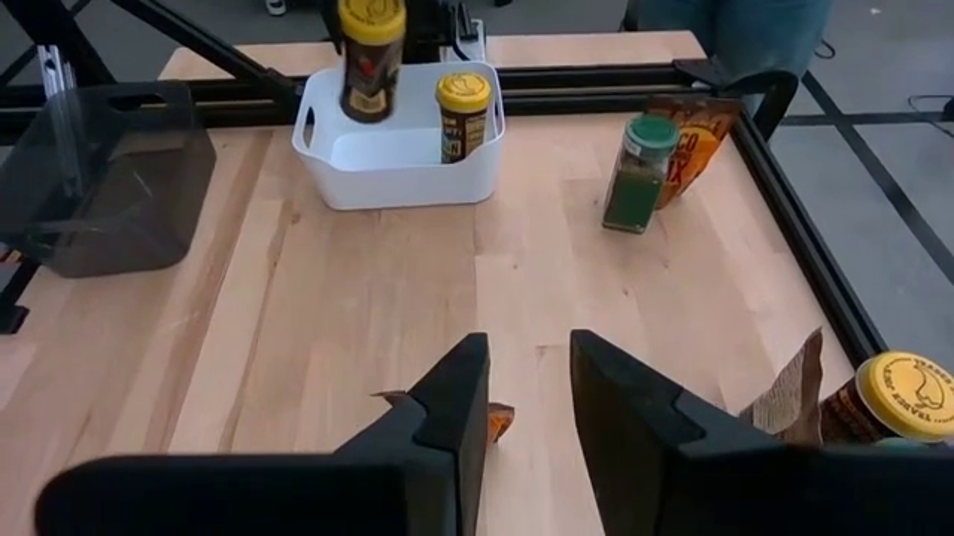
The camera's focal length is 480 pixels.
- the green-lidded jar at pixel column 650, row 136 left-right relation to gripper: Right
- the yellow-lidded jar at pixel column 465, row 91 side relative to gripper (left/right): Left
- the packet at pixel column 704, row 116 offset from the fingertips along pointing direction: 337 millimeters
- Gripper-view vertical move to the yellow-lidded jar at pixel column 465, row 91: Up
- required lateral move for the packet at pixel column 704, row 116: Right
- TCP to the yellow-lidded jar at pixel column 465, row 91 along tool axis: 361 millimeters
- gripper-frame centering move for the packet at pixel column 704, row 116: Right 182 millimeters, up 33 millimeters
